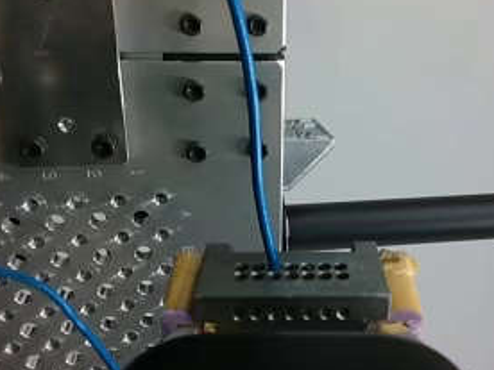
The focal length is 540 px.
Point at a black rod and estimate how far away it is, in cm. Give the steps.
Location: (394, 222)
Opposite edges: (474, 195), (477, 237)
Span in the image = √((477 − 474)² + (237 − 195)²) = 42 px
Real span ≈ 2.7 cm
Depth = focal length × real span ÷ span in the image = 540 × 2.7 ÷ 42 = 34.7 cm
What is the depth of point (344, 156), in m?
0.324
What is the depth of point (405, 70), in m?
0.311
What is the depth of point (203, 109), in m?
0.259
